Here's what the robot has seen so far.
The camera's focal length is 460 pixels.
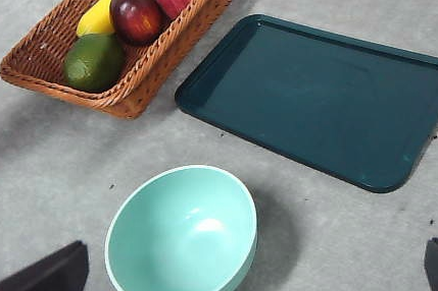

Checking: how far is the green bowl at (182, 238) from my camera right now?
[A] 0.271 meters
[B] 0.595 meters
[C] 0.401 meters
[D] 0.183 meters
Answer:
C
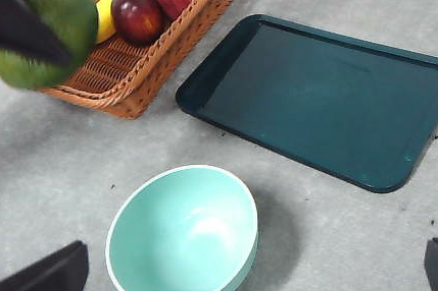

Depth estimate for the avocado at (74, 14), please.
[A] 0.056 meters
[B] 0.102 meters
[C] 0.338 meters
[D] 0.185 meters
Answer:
C
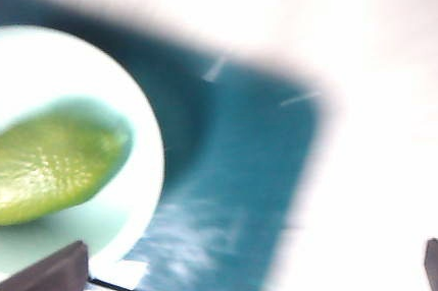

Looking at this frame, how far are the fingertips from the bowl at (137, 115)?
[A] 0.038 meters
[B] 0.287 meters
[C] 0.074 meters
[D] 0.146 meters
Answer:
D
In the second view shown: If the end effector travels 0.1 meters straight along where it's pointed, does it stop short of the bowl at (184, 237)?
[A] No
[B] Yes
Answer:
B
